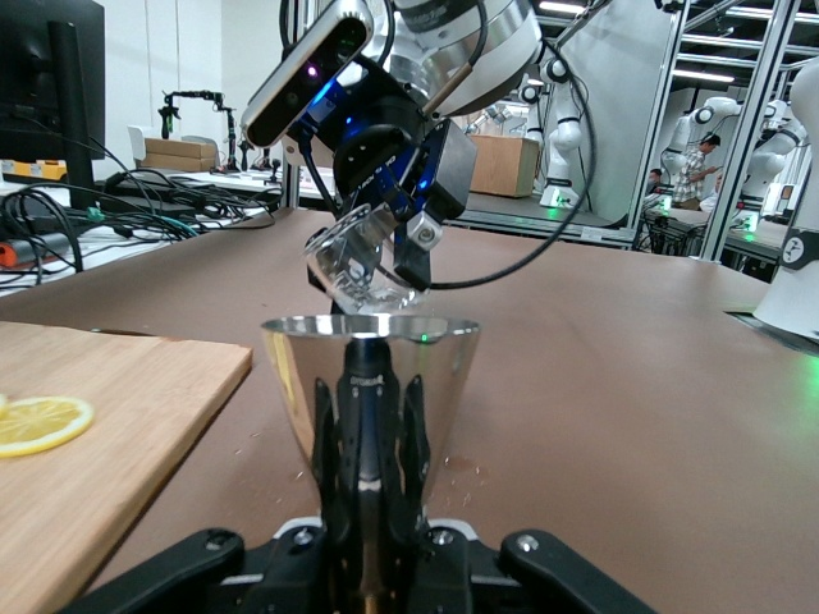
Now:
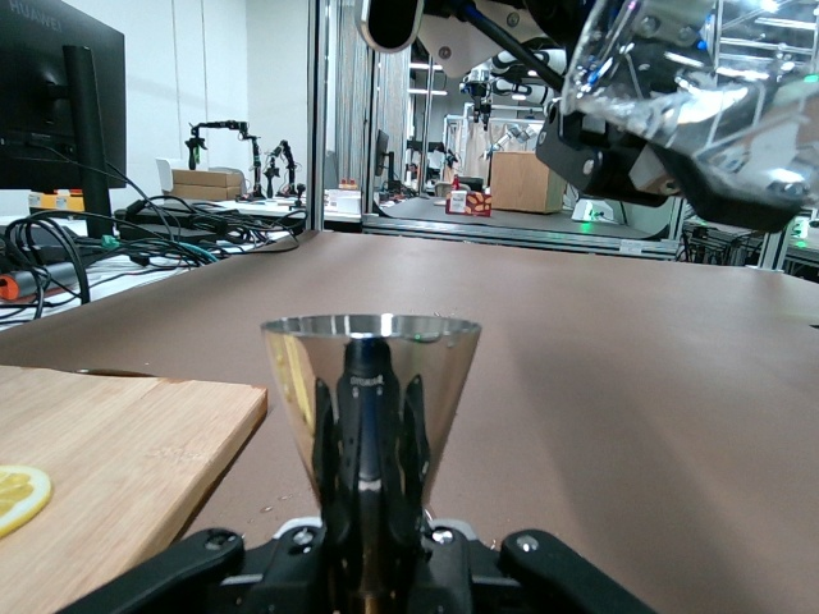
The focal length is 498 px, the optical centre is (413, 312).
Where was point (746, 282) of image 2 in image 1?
[687, 271]
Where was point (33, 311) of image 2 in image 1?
[34, 277]
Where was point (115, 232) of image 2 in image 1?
[97, 203]
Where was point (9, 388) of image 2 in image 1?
[37, 341]
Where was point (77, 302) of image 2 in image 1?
[72, 271]
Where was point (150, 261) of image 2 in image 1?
[133, 233]
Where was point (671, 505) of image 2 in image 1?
[565, 440]
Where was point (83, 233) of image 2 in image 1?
[66, 204]
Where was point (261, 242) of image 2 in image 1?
[238, 218]
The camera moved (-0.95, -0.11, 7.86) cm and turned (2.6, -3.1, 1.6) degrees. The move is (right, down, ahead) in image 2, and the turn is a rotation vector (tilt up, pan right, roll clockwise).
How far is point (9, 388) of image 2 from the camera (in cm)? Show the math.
Match in image 1: (37, 341)
Lens distortion: small
With the camera's turn undone = (37, 341) rotated by (-2.6, 3.1, -1.6) degrees = (77, 372)
Parallax in x = 77 - 9 = 68 px
Pixels from centre = 77 - 413 = -336 px
Depth = (focal length · move right - pixels from centre · move ahead) / parallax = (498 · (-0.95) - (-336) · 7.86) / 68 = (-473.1 - (-2640.96)) / 68 = 2167.86 / 68 = 31.9 cm
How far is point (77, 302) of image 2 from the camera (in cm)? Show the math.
Match in image 1: (72, 271)
Lens distortion: small
With the camera's turn undone = (72, 271) rotated by (-2.6, 3.1, -1.6) degrees = (110, 304)
Parallax in x = 110 - 77 = 33 px
Pixels from centre = 110 - 413 = -303 px
Depth = (focal length · move right - pixels from centre · move ahead) / parallax = (498 · (-0.95) - (-303) · 7.86) / 33 = (-473.1 - (-2381.58)) / 33 = 1908.48 / 33 = 57.8 cm
